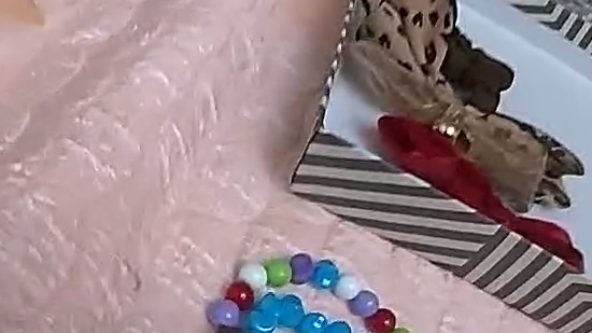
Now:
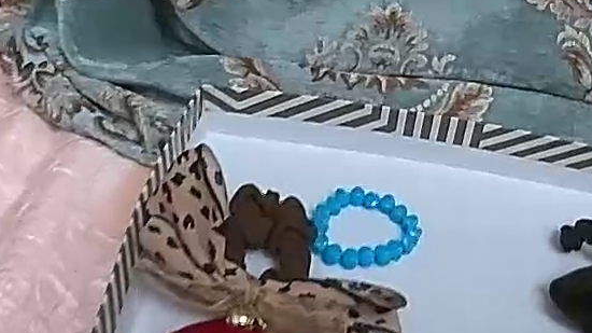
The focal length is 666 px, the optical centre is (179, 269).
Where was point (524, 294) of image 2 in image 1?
out of view
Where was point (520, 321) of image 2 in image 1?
out of view
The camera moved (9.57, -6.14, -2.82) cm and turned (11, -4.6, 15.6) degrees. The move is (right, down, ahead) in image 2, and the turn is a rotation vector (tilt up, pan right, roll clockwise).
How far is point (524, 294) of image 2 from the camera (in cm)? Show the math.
Match in image 1: out of view, so can't triangulate
Depth by eye: about 32.5 cm
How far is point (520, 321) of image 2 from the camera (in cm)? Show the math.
Match in image 1: out of view, so can't triangulate
Depth by eye: about 31.2 cm
